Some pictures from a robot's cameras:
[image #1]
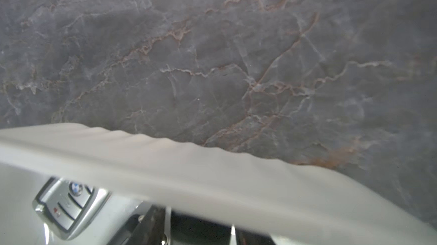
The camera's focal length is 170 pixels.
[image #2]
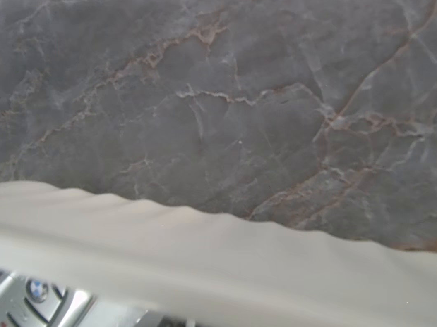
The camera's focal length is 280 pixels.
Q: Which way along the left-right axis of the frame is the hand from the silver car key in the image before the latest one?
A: right
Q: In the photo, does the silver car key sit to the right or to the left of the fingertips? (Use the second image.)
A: left
